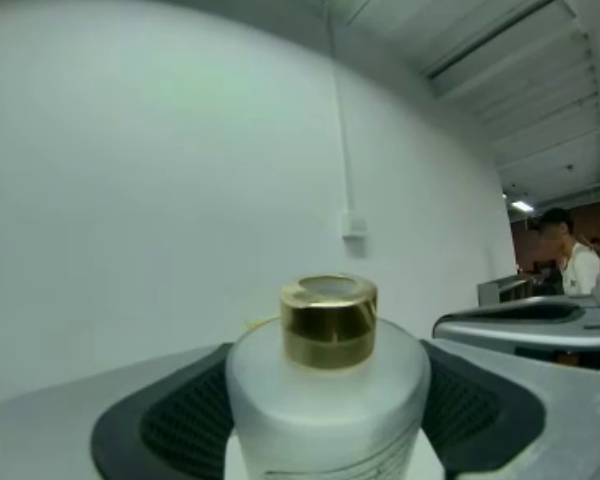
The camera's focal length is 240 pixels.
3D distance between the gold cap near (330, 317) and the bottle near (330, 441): 4 cm
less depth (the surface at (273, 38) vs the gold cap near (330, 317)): The gold cap near (330, 317)
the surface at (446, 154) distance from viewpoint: 141 cm
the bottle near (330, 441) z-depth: 6 cm
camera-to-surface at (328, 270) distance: 81 cm
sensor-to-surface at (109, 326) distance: 50 cm
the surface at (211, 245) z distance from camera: 65 cm
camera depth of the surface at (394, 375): 6 cm
